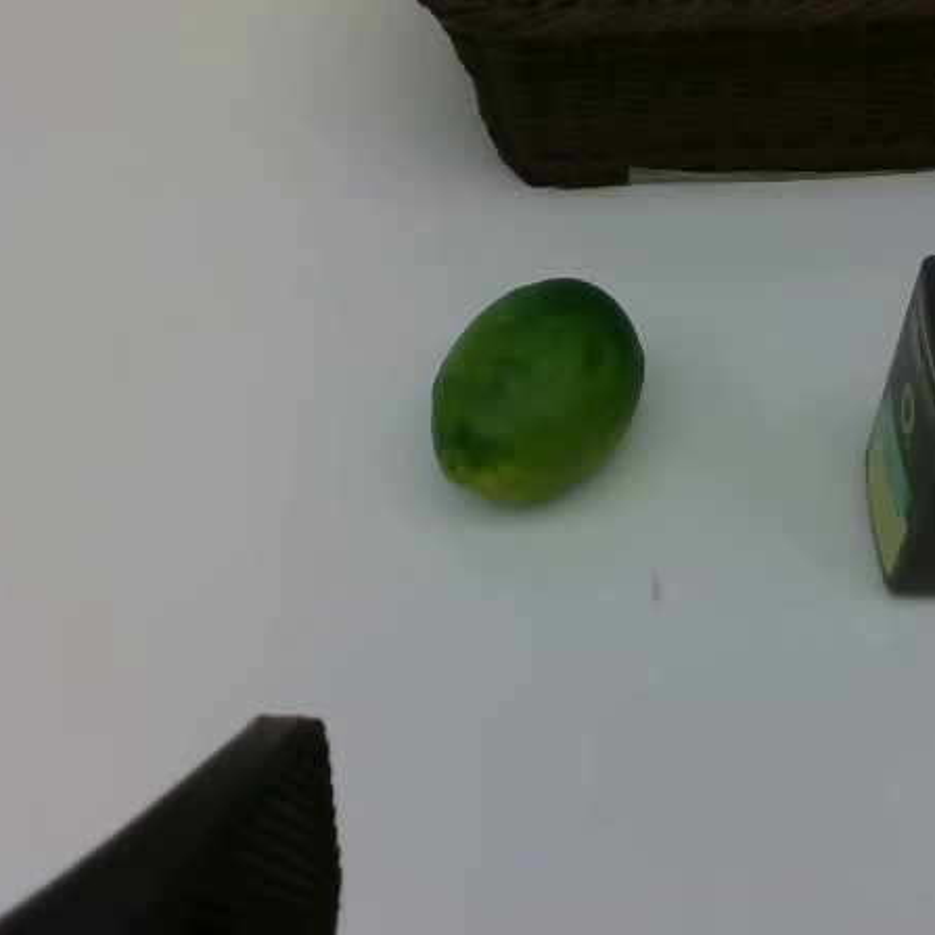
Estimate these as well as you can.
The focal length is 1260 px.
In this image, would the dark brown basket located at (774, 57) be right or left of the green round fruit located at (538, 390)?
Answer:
right
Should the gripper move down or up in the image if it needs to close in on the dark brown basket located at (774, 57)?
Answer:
up
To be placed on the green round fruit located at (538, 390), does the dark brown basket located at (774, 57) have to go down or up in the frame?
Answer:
down
